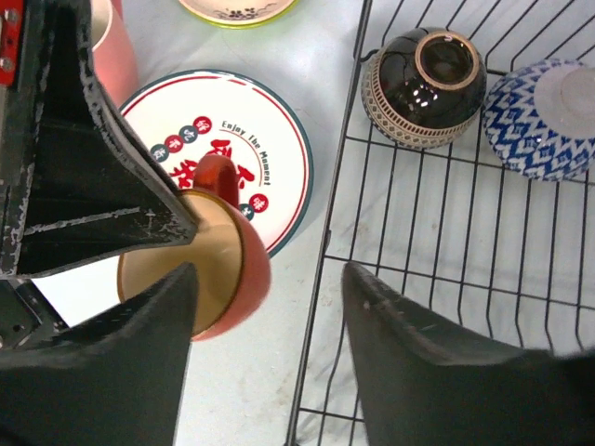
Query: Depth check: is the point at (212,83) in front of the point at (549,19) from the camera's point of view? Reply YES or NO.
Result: YES
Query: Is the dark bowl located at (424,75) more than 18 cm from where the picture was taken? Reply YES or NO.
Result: YES
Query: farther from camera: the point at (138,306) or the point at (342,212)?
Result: The point at (342,212)
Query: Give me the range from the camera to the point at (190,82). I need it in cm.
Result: 37.4 cm
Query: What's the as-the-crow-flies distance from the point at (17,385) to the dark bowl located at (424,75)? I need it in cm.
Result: 34.9 cm
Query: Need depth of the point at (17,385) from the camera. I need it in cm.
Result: 4.4 cm
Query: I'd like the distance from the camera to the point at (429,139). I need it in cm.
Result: 37.1 cm
